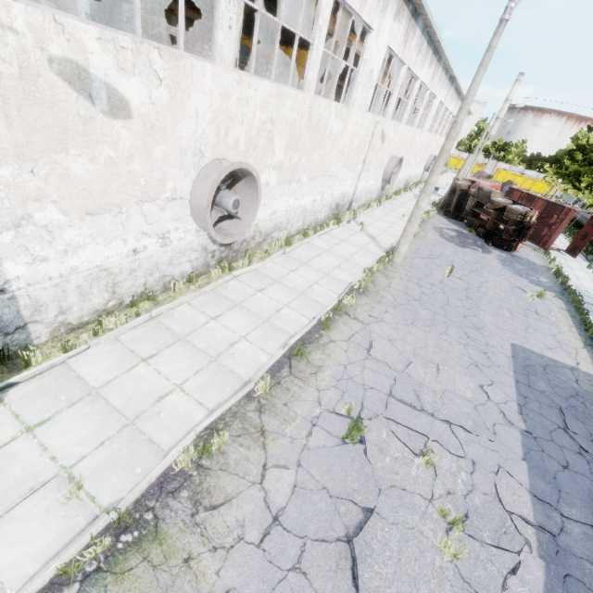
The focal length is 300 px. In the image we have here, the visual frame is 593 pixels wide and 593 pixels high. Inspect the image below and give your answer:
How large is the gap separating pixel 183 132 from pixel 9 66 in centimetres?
298

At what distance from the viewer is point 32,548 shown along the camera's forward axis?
358 cm

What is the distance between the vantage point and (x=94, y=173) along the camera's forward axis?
17.7 ft

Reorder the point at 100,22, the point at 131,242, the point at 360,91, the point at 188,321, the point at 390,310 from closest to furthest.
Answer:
the point at 131,242 < the point at 188,321 < the point at 390,310 < the point at 360,91 < the point at 100,22

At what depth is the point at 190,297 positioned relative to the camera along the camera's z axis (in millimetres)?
8148

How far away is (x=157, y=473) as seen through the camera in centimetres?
445

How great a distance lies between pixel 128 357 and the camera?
20.2 ft

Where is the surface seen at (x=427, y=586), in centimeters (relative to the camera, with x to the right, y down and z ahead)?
(181, 402, 410)

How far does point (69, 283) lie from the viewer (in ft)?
19.4

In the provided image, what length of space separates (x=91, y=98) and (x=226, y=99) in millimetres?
3190

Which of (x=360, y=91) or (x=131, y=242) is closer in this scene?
(x=131, y=242)

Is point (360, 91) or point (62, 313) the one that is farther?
point (360, 91)

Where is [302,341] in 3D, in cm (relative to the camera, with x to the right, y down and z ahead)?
(15, 108, 716)

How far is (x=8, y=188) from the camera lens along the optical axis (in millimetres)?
4484

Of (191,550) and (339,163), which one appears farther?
(339,163)

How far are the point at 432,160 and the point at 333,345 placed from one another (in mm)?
35617

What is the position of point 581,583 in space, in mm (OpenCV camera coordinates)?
(4403, 4432, 4582)

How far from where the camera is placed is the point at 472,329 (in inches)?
404

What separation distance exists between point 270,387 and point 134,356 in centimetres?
292

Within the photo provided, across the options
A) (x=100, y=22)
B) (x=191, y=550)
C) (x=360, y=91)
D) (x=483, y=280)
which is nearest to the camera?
(x=191, y=550)

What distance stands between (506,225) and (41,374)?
24053 millimetres

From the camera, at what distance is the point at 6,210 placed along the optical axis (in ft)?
15.0

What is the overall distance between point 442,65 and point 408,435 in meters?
27.4
